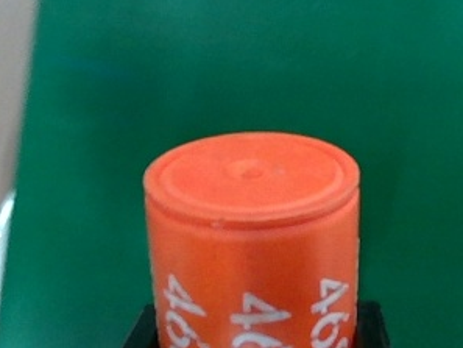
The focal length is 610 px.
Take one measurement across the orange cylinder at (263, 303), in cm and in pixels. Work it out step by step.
True span ≈ 4.2 cm
Endpoints: (154, 306), (358, 302)
Span in pixels = sqrt((358 - 154)^2 + (306 - 302)^2) = 204 px
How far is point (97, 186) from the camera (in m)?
0.171
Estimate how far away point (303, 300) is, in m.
0.113
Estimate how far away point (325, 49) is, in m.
0.177
